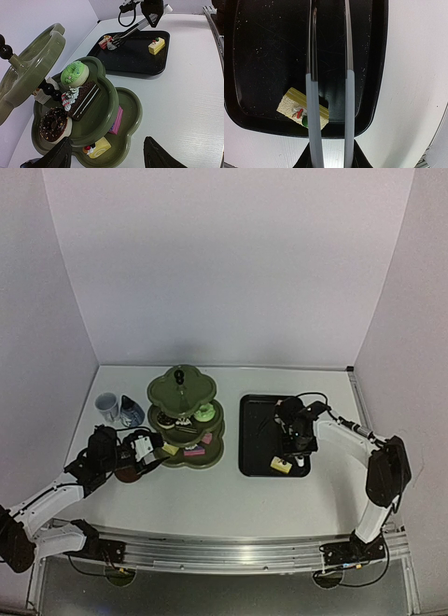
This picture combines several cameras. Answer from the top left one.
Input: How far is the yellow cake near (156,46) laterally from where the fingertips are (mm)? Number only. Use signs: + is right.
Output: 165
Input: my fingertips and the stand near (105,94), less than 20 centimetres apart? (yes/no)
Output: yes
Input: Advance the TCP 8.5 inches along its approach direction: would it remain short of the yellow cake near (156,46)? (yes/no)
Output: yes
